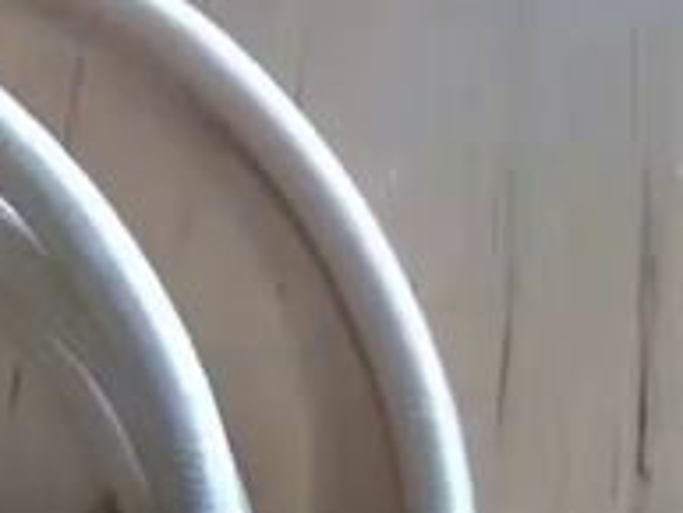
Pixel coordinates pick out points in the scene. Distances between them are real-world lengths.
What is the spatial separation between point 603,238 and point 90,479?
5.5 cm

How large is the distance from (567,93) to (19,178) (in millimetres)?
55

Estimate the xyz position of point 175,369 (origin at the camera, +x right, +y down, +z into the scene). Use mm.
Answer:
(-15, 10, 99)

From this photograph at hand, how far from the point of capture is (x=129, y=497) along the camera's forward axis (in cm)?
10.4

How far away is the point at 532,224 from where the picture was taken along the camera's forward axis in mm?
119

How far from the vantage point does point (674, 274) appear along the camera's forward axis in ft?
0.39

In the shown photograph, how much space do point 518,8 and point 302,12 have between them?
0.070 feet

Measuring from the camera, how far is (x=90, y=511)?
107 millimetres

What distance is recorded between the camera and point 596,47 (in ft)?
0.41

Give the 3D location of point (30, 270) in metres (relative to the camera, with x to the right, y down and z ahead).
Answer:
(-0.029, 0.001, 0.105)

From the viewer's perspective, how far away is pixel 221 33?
116 mm

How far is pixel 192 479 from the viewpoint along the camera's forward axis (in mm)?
96

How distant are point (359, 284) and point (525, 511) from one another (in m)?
0.03

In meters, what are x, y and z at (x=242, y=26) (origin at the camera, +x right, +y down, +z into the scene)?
(-0.011, -0.023, 0.120)

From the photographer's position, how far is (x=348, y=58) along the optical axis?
0.12 metres

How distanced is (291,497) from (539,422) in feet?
0.08

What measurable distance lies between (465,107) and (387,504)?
4.0cm

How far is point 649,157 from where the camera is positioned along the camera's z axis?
122 mm
